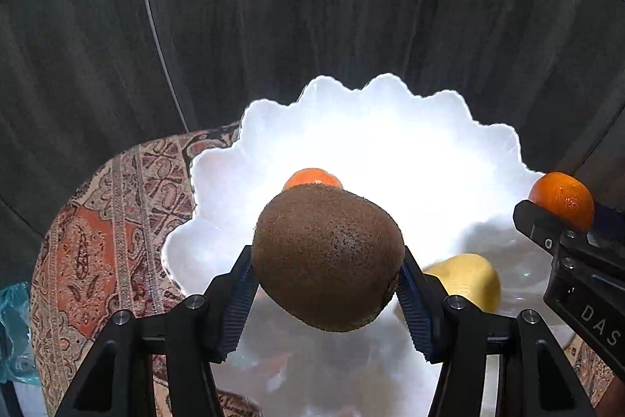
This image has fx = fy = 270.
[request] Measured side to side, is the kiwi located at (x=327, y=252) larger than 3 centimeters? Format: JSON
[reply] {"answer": true}
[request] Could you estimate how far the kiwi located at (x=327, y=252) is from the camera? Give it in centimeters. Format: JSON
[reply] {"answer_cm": 8}
